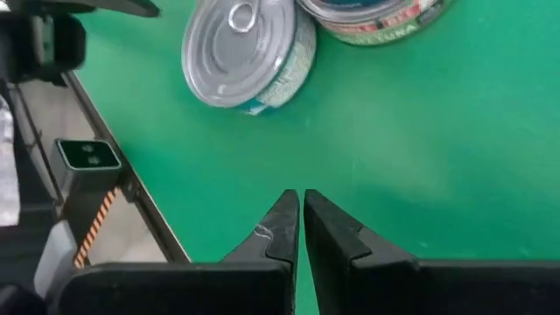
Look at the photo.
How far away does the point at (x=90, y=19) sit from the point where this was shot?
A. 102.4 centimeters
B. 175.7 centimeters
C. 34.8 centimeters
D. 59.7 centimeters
C. 34.8 centimeters
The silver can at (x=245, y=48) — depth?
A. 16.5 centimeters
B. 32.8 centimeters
A. 16.5 centimeters
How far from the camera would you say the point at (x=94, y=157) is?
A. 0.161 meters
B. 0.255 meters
B. 0.255 meters
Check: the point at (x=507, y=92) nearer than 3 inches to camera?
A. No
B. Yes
A. No
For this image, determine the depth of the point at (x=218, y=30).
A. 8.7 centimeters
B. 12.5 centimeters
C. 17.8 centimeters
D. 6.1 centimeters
C. 17.8 centimeters
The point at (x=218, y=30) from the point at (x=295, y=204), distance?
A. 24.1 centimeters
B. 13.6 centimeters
B. 13.6 centimeters
